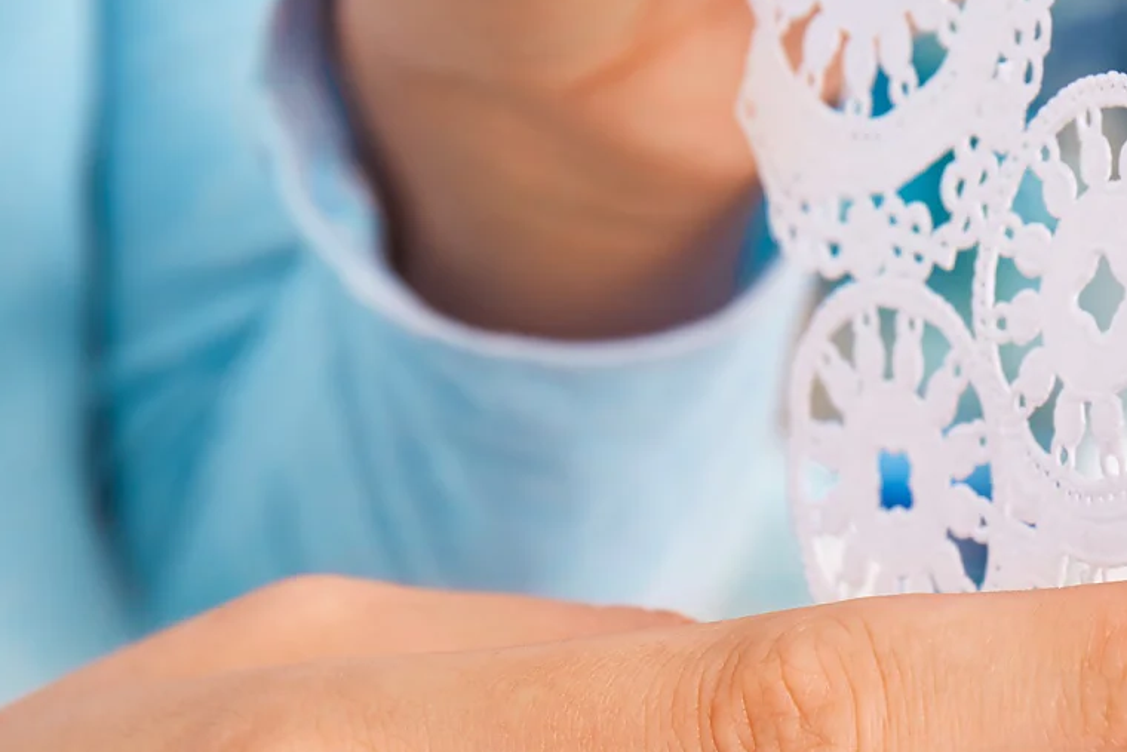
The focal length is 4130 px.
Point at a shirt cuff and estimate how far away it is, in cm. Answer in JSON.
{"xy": [358, 211], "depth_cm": 43.3}
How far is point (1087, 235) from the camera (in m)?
0.281
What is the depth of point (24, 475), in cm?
51.1
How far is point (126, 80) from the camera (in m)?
0.526
